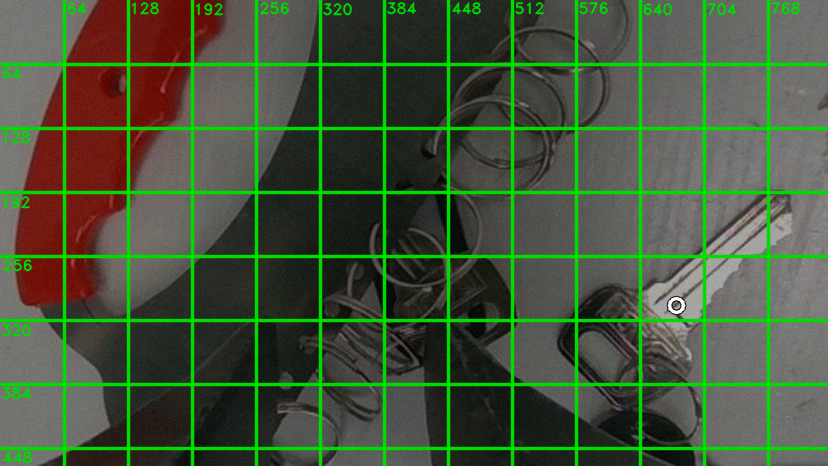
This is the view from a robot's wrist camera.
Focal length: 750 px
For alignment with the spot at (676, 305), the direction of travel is right.
